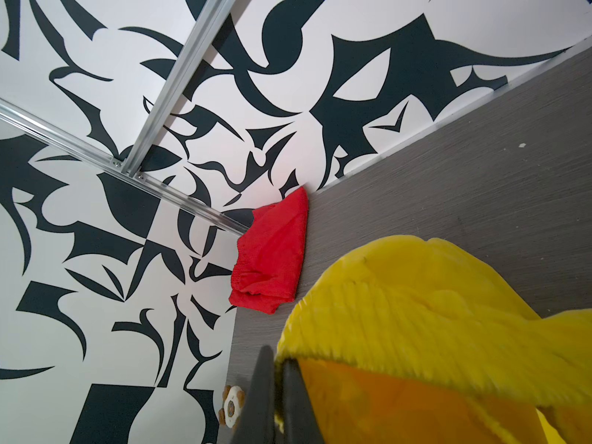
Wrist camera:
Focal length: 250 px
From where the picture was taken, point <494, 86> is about 44 centimeters away.
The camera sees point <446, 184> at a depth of 43 centimeters.
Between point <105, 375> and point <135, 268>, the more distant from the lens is point <135, 268>.
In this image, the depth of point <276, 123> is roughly 54 centimeters.
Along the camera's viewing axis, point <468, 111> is 47 centimeters out.
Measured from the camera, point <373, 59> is 42 centimeters away.
